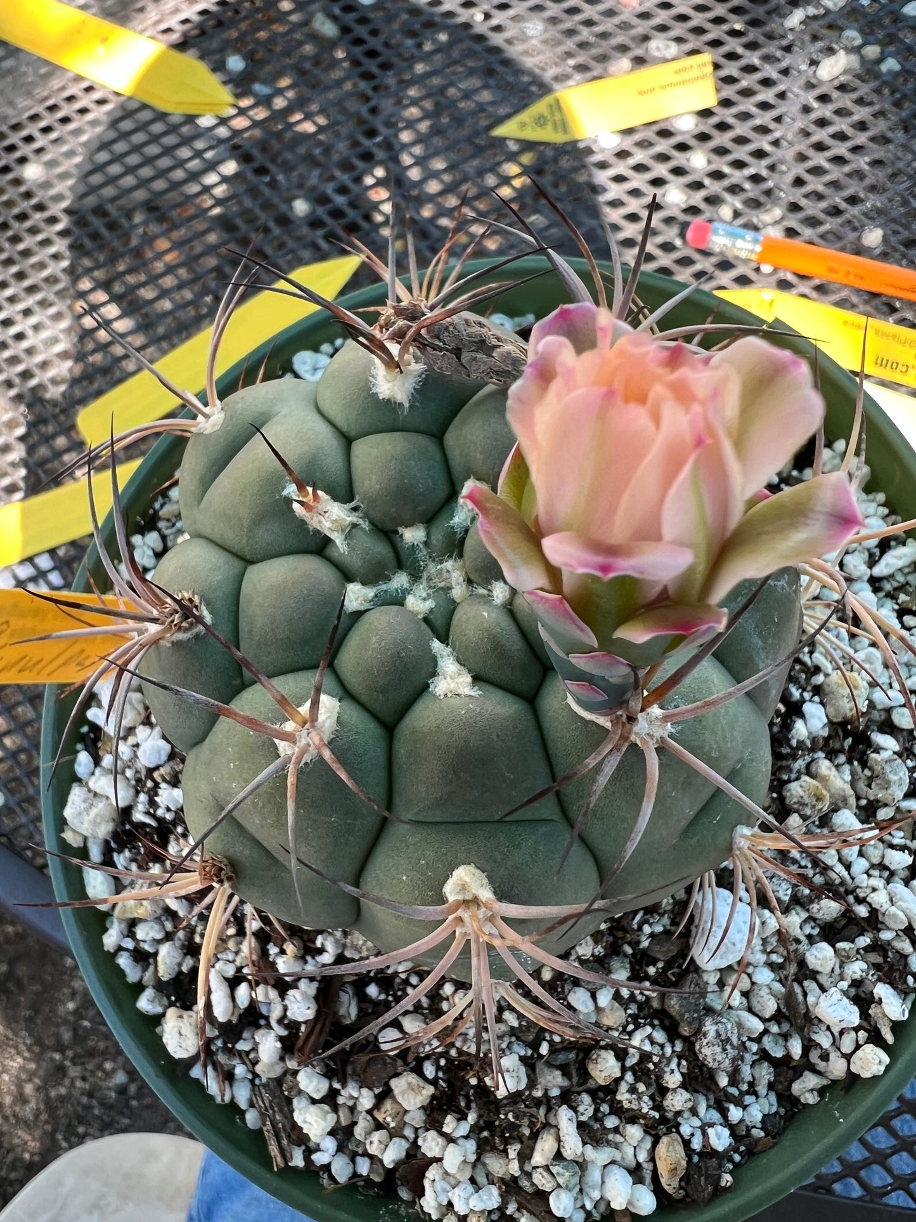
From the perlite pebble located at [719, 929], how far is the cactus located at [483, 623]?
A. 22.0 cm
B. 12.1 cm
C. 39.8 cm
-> B. 12.1 cm
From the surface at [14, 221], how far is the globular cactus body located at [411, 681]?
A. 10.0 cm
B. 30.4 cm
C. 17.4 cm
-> B. 30.4 cm
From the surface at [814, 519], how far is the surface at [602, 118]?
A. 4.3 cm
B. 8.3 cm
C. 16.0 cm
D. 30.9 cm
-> D. 30.9 cm
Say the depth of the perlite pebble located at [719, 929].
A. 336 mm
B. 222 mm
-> A. 336 mm
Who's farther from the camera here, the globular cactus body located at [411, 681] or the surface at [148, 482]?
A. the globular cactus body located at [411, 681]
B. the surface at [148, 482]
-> B. the surface at [148, 482]
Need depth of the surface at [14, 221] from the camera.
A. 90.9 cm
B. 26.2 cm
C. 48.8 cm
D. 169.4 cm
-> C. 48.8 cm
